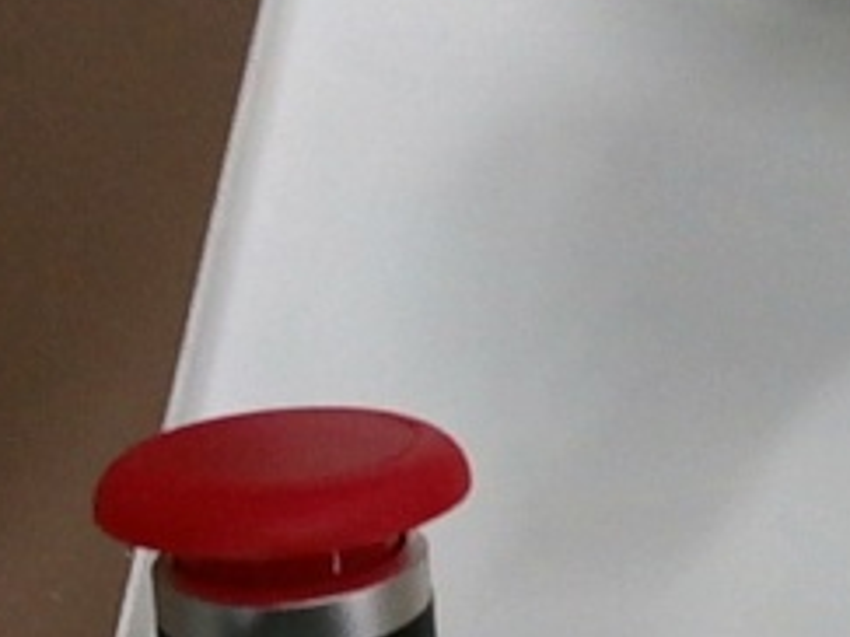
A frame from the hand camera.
| the red-capped button long side | 37 mm |
| depth of the red-capped button | 132 mm |
